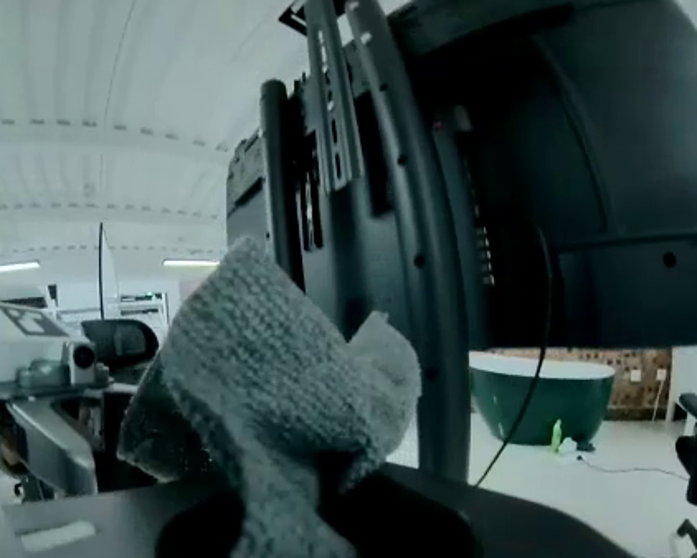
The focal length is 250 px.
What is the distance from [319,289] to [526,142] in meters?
0.363

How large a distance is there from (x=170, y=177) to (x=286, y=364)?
10.779ft

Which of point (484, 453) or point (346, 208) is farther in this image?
point (484, 453)

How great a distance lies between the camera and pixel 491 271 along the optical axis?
273 mm

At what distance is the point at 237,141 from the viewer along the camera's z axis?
7.316 feet

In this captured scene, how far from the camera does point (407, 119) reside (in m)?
0.224

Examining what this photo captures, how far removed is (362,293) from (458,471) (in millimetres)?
259

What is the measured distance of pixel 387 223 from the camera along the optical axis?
34.9 centimetres

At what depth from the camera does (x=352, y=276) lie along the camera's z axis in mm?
386

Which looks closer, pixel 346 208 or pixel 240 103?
pixel 346 208

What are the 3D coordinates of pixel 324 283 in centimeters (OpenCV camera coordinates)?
(-4.0, 0.6, 42.4)

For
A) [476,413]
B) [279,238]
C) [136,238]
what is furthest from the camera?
[136,238]

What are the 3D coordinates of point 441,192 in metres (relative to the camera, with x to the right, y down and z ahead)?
(0.082, -0.078, 0.217)

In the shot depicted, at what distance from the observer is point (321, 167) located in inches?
14.24

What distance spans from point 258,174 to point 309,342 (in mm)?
510

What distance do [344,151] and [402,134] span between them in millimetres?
125

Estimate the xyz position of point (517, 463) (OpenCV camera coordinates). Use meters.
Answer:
(1.171, 1.155, 1.221)

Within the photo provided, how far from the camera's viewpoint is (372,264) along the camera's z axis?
0.364 m

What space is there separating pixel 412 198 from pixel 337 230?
8.03 inches

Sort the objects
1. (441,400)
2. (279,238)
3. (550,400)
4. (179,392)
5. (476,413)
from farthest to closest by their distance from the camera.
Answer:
(476,413)
(550,400)
(279,238)
(441,400)
(179,392)

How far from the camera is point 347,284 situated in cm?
39.2

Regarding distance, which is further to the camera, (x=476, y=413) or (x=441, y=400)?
(x=476, y=413)

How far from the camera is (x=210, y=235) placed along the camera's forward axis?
3978mm
